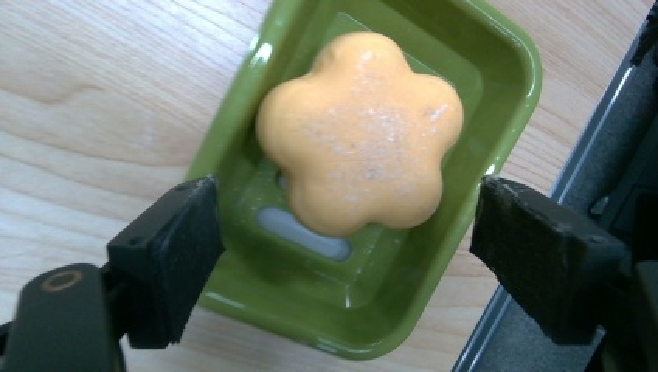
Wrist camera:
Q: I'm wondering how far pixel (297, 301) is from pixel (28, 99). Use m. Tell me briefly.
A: Going straight from pixel (28, 99) to pixel (297, 301) covers 0.120m.
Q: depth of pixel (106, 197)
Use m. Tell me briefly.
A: The distance between the lens and pixel (106, 197) is 0.129m.
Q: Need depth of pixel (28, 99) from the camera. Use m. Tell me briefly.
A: The distance between the lens and pixel (28, 99) is 0.119m.
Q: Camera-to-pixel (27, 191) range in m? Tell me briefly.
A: Seen from the camera, pixel (27, 191) lies at a depth of 0.123m.
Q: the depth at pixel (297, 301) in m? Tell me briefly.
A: The z-distance from the camera to pixel (297, 301) is 0.125m.
